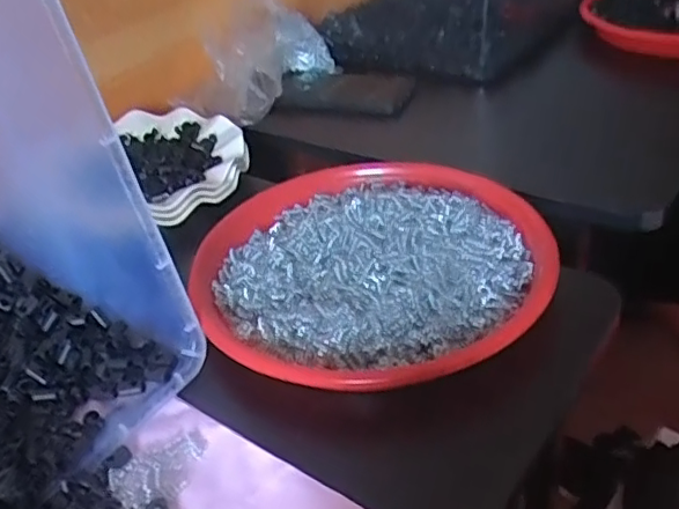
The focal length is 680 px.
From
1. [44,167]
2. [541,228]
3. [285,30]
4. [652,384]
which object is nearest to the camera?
[44,167]

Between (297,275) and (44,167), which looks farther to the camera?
(297,275)

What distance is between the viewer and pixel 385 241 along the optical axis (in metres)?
0.470

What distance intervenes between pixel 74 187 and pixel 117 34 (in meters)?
0.346

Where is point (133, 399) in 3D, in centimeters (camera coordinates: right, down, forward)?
(-11.9, 8.4, 39.6)

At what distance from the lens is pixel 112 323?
43.6cm

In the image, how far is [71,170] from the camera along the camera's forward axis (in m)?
0.380

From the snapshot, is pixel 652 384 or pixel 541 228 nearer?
pixel 541 228

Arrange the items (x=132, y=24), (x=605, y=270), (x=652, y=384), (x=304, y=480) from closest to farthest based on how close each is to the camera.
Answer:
1. (x=304, y=480)
2. (x=132, y=24)
3. (x=605, y=270)
4. (x=652, y=384)

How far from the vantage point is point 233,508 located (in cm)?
34.0

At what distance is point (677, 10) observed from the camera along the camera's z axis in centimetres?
81.2

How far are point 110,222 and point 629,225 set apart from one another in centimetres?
37.0

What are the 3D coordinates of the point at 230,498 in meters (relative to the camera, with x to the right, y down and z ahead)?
(-0.055, 0.123, 0.345)

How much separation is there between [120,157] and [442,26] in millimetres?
545

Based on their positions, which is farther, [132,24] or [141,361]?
[132,24]

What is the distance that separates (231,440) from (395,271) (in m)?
0.150

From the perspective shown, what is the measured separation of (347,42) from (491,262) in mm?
459

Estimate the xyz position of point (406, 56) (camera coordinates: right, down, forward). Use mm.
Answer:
(76, -224, 772)

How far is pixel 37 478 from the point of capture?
1.125 ft

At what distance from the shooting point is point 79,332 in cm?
42.5

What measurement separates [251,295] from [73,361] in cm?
11.6

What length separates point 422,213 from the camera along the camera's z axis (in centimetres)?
48.2

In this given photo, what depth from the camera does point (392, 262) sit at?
450mm
